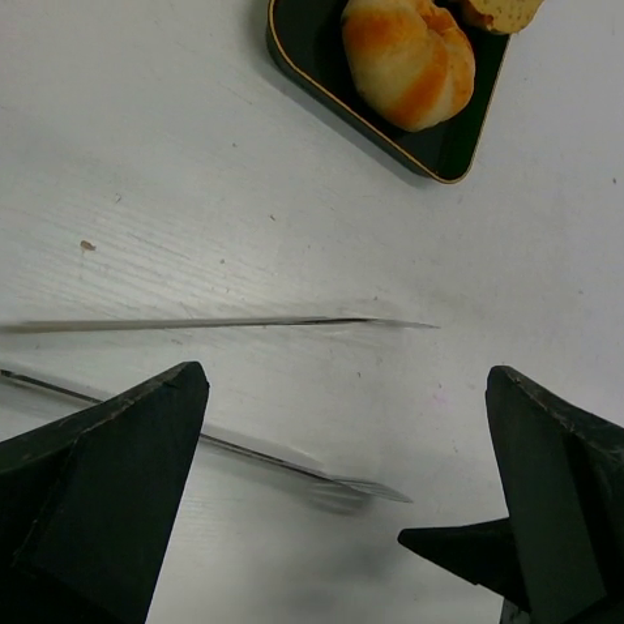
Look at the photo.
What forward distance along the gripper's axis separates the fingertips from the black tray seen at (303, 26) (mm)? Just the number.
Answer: 267
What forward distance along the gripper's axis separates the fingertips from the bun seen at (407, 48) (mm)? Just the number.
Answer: 250
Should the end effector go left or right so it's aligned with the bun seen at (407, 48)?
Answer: right
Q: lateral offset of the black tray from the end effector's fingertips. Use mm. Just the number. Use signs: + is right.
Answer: -34
